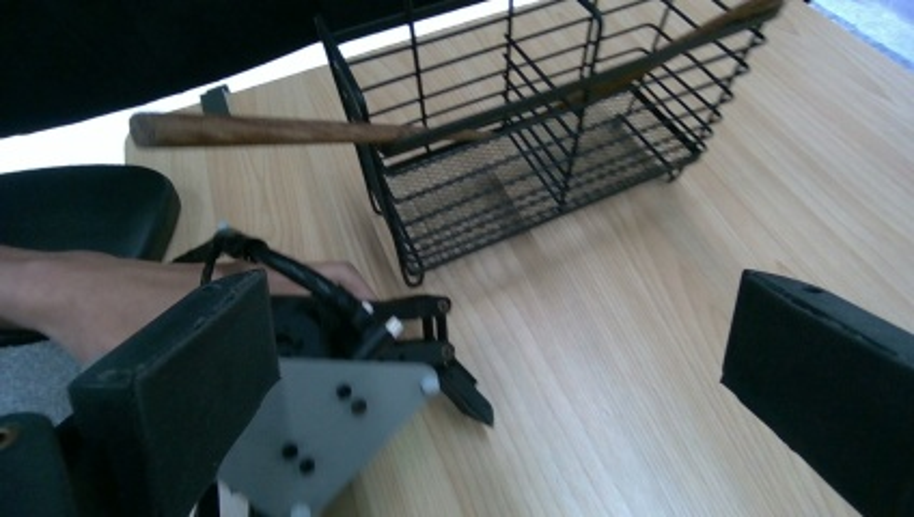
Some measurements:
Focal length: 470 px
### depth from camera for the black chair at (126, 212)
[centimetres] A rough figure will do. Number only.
31

